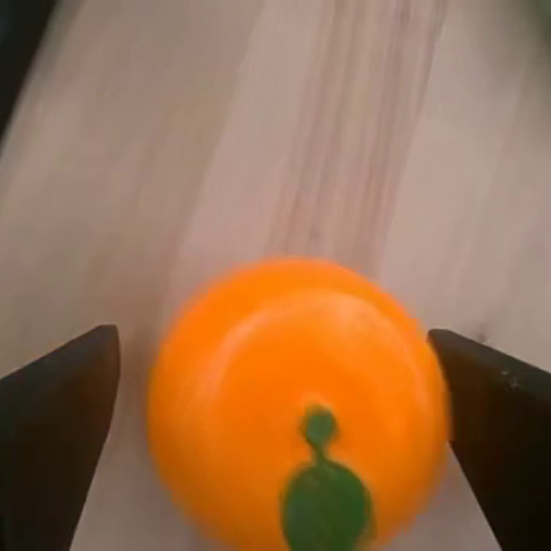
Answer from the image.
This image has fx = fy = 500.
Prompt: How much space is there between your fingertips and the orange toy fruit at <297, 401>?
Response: 3.2 cm

